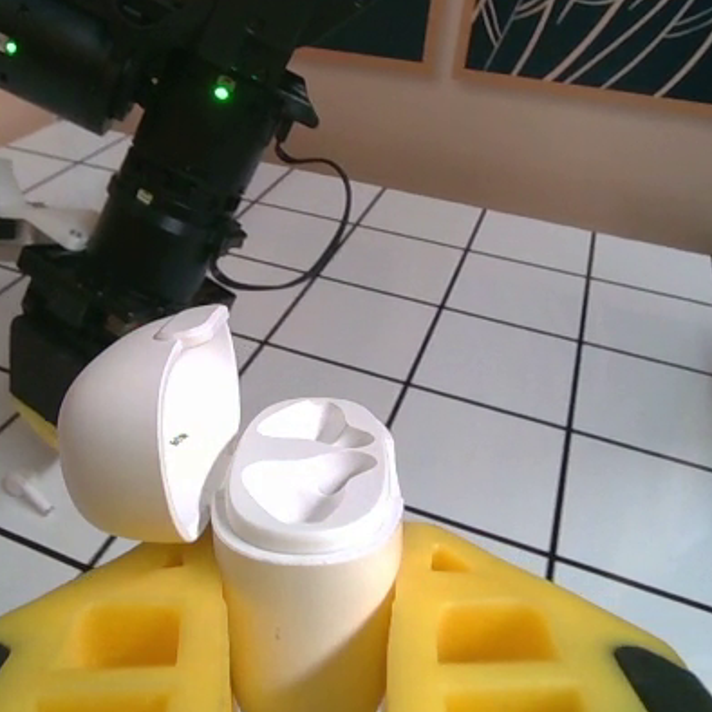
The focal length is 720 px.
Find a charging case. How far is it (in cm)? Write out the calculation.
Pixel: (304, 485)
Opposite edges: (61, 412), (392, 443)
Size in pixels = √((392 − 61)² + (443 − 412)²) = 332 px
Real size ≈ 3.8 cm
Distance from the camera = focal length × real size / size in pixels = 720 × 3.8 / 332 = 8.2 cm
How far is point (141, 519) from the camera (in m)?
0.074
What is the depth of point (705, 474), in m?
0.400
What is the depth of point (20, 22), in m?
0.274
